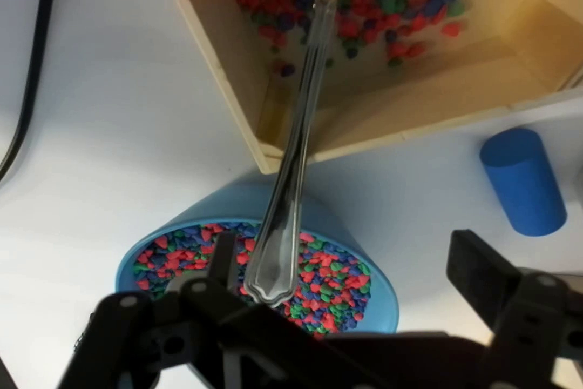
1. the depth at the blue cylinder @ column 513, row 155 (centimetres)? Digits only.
21.1
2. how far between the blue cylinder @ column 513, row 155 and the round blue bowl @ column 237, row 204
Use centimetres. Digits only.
14.9
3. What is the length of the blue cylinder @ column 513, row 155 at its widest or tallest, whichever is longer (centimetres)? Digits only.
6.6
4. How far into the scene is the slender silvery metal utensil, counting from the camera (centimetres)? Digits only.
18.0
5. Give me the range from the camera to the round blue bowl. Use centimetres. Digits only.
21.4
